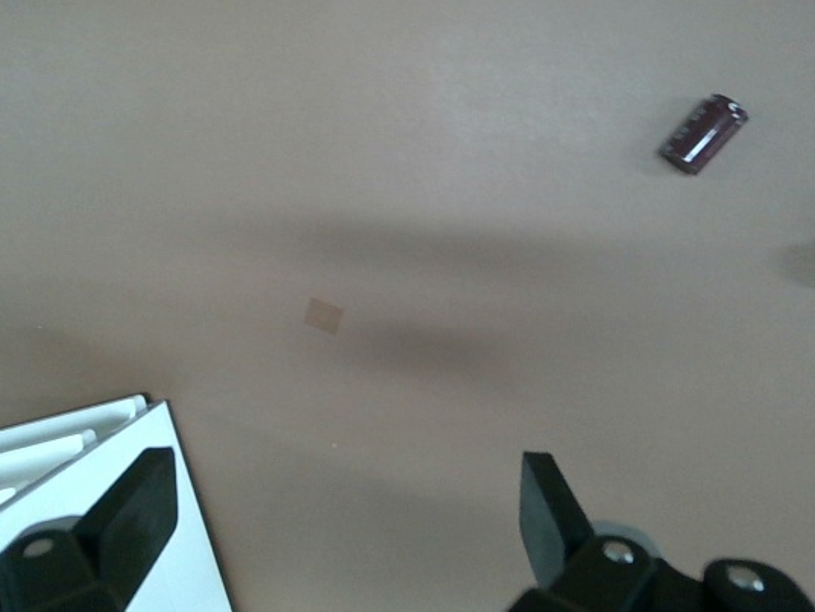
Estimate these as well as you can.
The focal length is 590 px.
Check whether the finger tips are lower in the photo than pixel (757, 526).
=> no
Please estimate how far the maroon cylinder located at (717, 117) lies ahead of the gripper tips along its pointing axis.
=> 24.9 centimeters
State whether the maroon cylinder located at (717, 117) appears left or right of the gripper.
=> right
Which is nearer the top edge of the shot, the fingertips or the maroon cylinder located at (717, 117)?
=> the maroon cylinder located at (717, 117)
